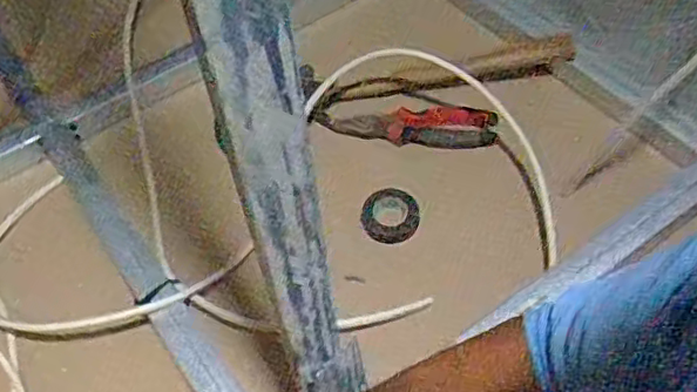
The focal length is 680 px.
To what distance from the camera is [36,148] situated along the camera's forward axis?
804mm

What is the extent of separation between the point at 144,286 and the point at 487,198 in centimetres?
39.5

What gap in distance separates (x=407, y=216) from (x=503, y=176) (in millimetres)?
130

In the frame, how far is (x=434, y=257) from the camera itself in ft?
2.536

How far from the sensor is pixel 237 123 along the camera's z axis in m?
0.276

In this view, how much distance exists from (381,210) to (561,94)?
283 mm

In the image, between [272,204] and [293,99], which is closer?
[293,99]

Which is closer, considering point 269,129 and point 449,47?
point 269,129

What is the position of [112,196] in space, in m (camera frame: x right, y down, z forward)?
(-0.264, 0.001, 0.764)

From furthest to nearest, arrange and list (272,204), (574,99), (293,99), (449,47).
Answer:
(449,47) → (574,99) → (272,204) → (293,99)

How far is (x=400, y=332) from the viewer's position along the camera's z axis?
0.713 m

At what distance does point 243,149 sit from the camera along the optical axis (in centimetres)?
28.7

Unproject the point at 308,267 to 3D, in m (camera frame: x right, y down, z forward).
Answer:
(-0.022, 0.039, 0.373)

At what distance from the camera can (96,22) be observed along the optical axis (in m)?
0.816

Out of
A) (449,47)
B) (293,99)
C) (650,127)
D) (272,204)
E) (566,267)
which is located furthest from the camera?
(449,47)

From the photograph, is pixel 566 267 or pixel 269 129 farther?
pixel 566 267

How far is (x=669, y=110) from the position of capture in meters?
0.748

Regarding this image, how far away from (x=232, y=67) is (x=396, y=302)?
20.75 inches

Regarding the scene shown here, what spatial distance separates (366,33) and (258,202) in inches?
28.04

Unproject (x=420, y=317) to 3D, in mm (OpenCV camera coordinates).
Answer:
(75, 127, 715)

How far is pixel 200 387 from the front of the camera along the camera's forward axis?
0.633m

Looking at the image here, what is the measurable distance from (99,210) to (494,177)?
45.3 centimetres

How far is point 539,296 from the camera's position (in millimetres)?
619
